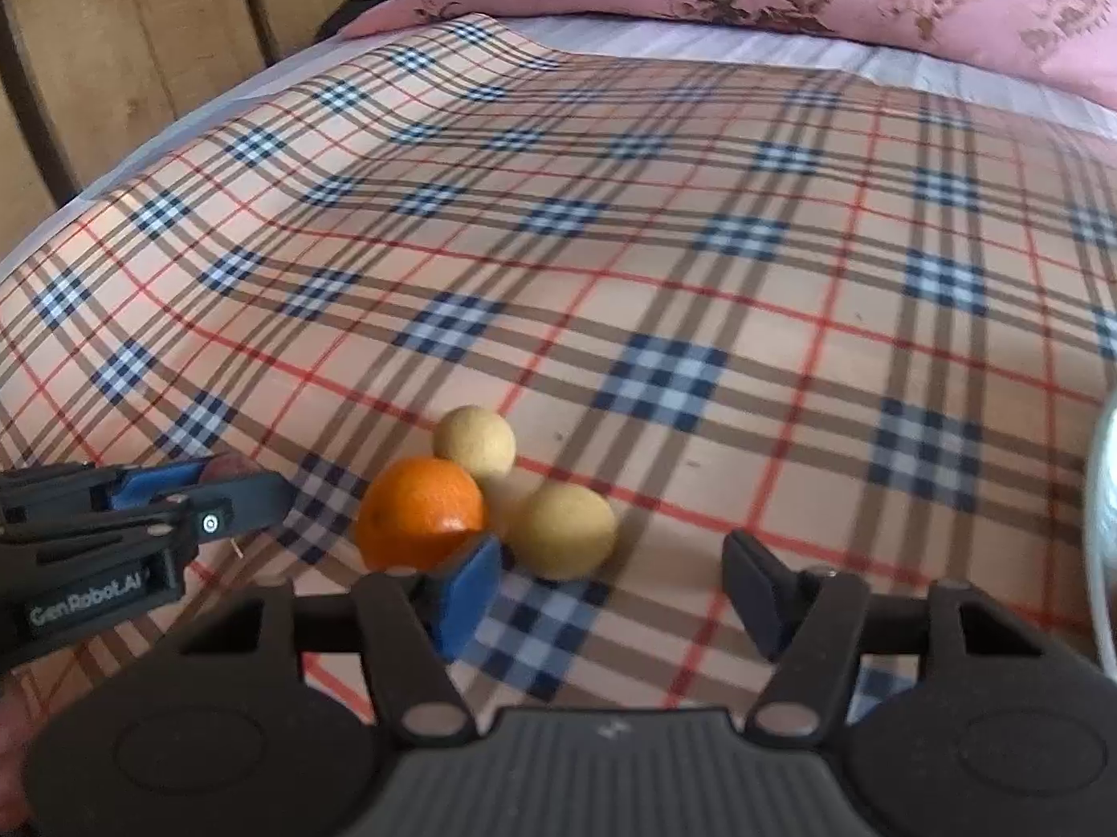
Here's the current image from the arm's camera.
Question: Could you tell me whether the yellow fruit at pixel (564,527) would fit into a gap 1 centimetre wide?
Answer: no

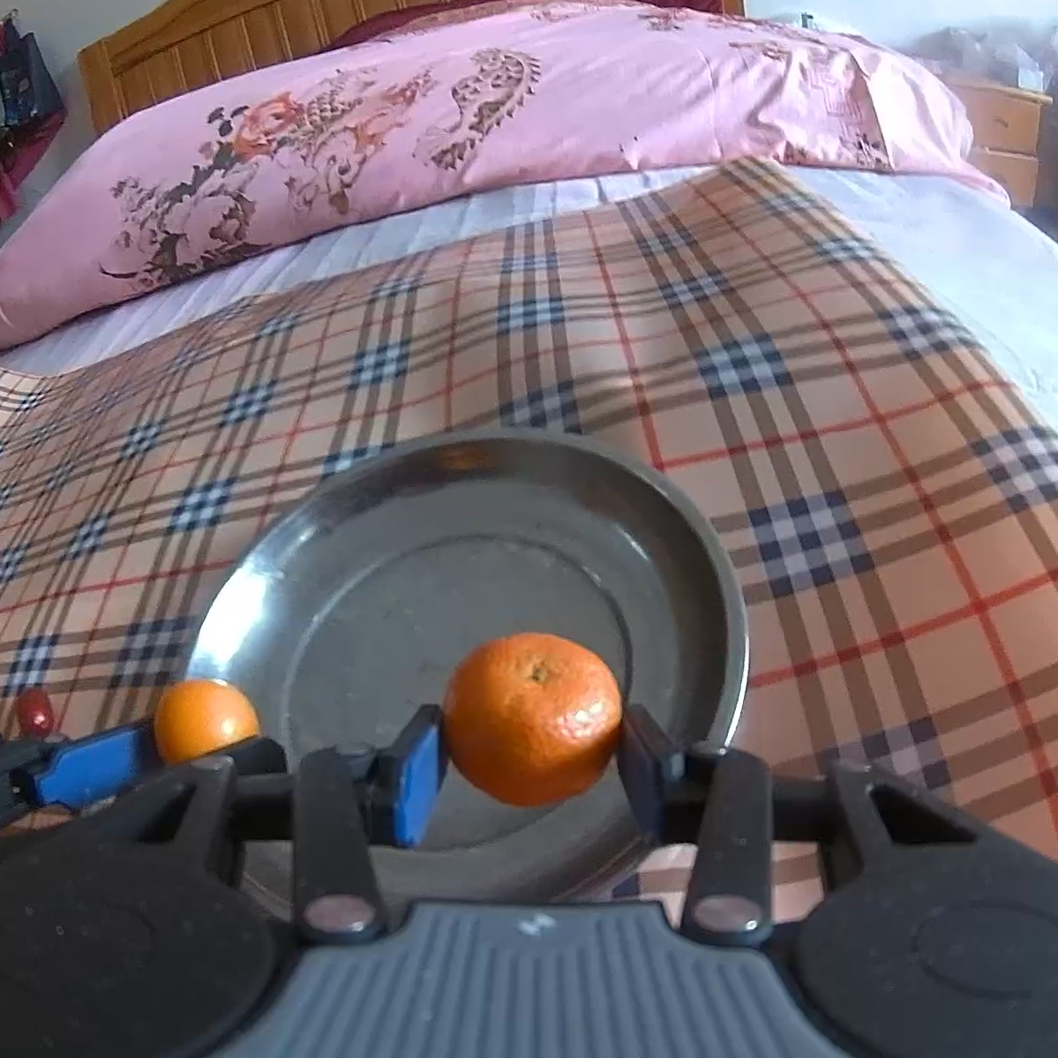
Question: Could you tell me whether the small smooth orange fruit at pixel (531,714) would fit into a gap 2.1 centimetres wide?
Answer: no

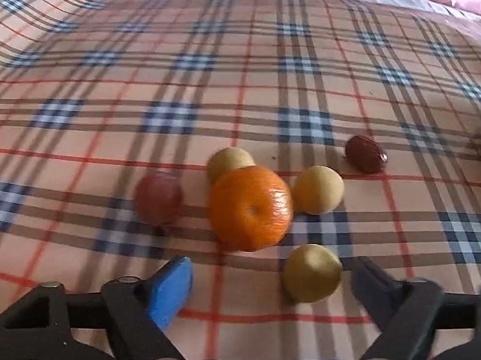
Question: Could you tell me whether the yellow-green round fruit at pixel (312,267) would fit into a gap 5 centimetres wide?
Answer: yes

